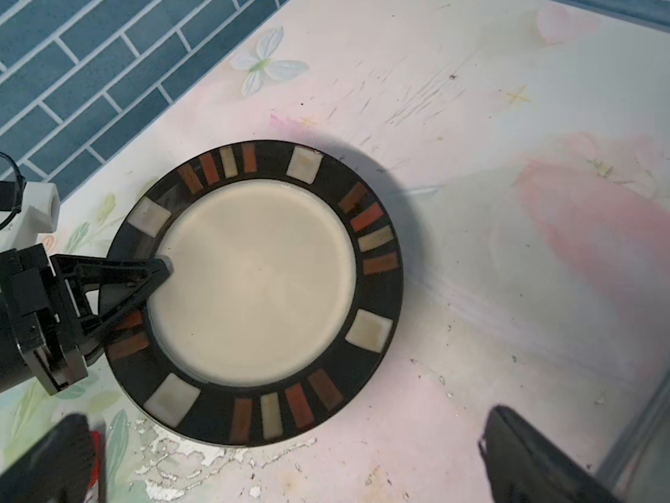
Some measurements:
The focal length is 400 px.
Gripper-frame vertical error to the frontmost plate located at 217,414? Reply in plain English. The up/down move of the end effector in its own frame that lines it up with the frontmost plate located at 217,414 is 5.5 inches down.
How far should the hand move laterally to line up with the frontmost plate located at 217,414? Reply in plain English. The lateral shift required before the jaws line up with the frontmost plate located at 217,414 is 1.5 inches left.
